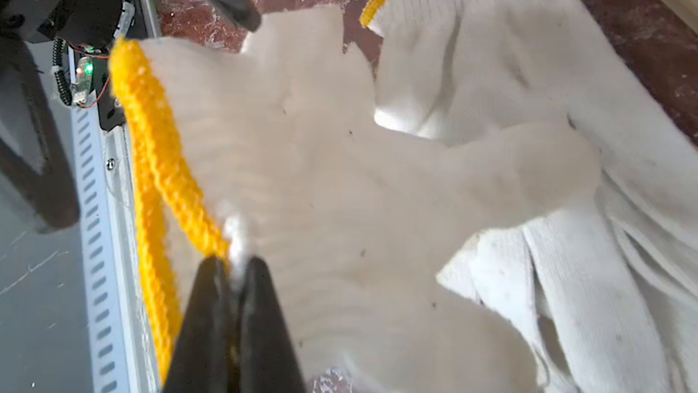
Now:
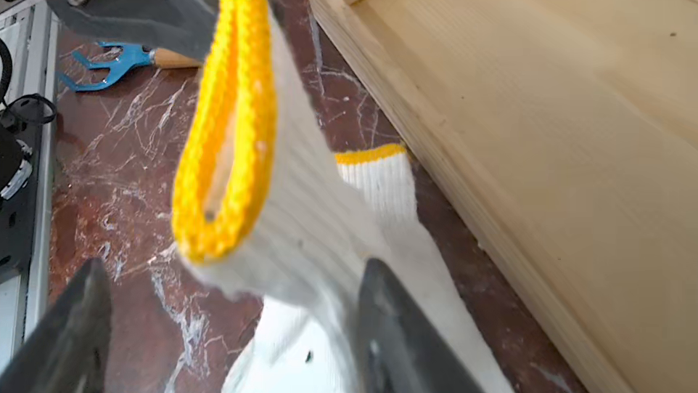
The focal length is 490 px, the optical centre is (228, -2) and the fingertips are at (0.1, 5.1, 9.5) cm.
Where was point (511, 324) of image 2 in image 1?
[689, 69]
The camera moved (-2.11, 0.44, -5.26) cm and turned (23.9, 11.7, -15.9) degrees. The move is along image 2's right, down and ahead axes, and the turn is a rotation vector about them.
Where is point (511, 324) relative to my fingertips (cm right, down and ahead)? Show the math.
Match in image 1: (689, 69)
Lens distortion: small, but non-square pixels can throw off triangulation
Depth by eye ~ 25.6 cm
Right of the camera ~ 14.8 cm
Down from the camera ~ 15.9 cm
From the fingertips = (right, down, depth) - fingertips = (14.8, 15.9, 25.6) - (0.1, 5.1, 9.5) = (14.7, 10.8, 16.1) cm
Between the fingers? no
